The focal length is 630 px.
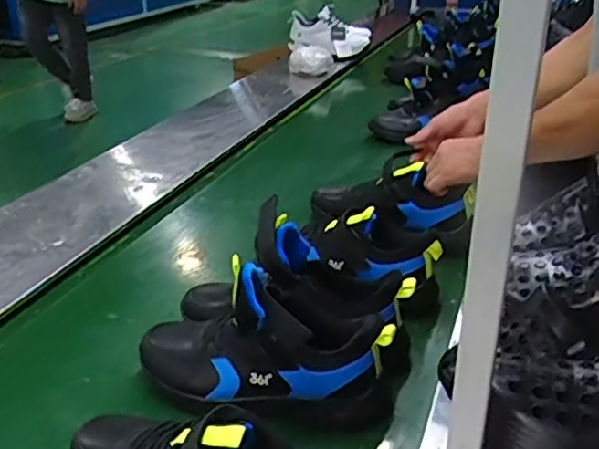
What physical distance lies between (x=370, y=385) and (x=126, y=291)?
1.284ft

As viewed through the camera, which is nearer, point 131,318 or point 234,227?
point 131,318

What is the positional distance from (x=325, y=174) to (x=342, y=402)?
0.815 meters

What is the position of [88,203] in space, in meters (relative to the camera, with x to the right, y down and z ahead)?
(-0.376, -0.038, 1.120)

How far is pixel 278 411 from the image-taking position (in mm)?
670

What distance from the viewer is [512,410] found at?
44.5cm

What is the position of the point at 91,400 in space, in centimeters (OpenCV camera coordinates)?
(-23.8, 20.1, 72.2)

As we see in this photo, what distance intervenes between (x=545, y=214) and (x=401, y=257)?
23.1 centimetres

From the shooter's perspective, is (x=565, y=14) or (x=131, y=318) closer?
(x=131, y=318)

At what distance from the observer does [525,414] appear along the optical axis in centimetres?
44.0

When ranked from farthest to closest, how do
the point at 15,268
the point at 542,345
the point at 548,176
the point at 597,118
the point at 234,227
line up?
the point at 234,227 → the point at 548,176 → the point at 15,268 → the point at 597,118 → the point at 542,345

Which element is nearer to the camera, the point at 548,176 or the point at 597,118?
the point at 597,118

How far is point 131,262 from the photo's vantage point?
3.128 ft

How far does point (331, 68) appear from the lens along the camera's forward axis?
6.868 feet

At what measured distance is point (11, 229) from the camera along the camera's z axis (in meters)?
1.020

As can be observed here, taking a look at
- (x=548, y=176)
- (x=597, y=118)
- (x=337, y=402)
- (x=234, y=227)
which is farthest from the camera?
(x=234, y=227)

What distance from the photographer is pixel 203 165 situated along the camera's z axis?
1.334 metres

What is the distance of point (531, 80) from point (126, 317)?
0.694 m

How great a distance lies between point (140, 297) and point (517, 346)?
1.785ft

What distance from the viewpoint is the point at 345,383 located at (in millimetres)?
666

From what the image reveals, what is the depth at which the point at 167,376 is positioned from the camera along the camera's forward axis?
701 millimetres

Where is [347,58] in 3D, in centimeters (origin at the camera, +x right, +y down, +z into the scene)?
(16.9, -58.5, 222.3)

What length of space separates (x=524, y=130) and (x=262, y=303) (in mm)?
408
